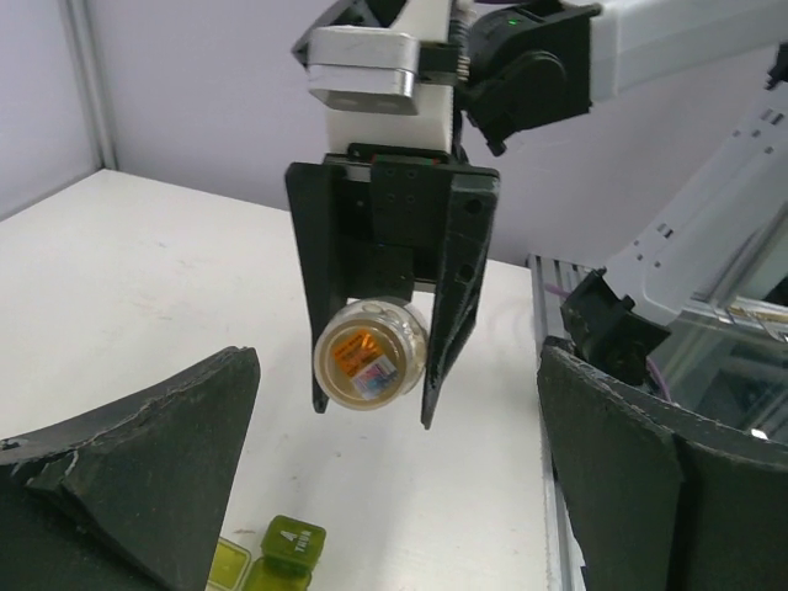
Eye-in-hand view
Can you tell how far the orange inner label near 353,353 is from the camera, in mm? 194 millimetres
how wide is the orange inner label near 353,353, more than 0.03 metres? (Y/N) N
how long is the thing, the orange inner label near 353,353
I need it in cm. 2 centimetres
